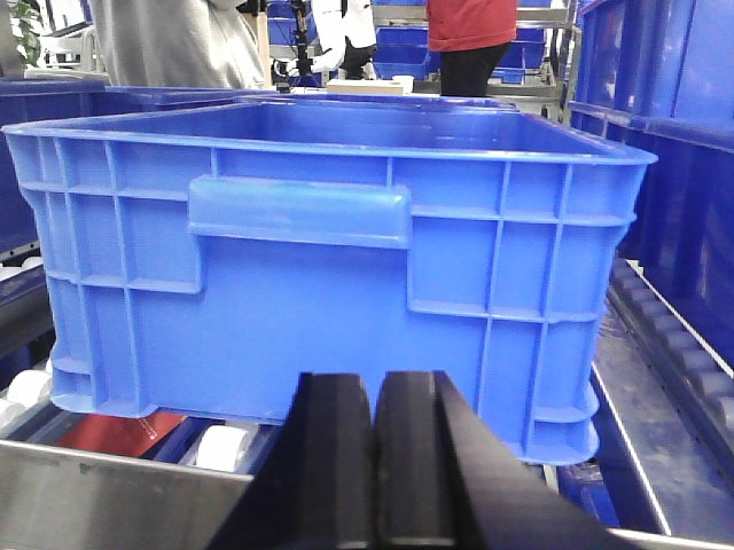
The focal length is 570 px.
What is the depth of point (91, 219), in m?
0.284
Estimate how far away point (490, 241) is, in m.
0.261
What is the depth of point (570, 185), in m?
0.249
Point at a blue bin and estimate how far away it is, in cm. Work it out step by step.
Location: (321, 275)
Edge pixels: (36, 228), (604, 292)
Size in the image = √((604 - 36)² + (292 - 228)²) = 572 px
Actual size ≈ 28.6 cm
Distance from the camera = focal length · actual size / size in the image = 570 · 28.6 / 572 = 28.5 cm
